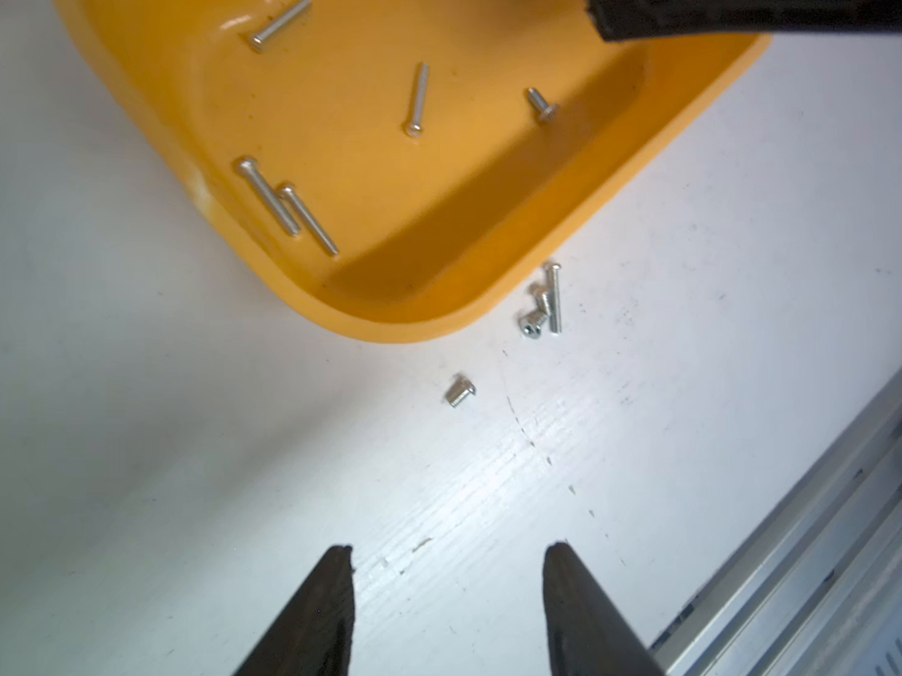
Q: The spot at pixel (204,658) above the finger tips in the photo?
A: no
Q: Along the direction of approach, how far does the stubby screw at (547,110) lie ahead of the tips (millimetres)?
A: 166 millimeters
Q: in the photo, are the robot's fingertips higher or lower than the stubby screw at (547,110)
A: lower
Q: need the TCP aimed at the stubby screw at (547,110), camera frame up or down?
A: up
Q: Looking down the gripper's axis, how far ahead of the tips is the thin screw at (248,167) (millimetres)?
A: 116 millimeters
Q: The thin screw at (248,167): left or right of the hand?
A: left
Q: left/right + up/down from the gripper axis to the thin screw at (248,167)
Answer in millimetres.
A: left 84 millimeters and up 67 millimeters
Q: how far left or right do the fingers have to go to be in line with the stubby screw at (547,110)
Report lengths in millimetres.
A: right 46 millimeters
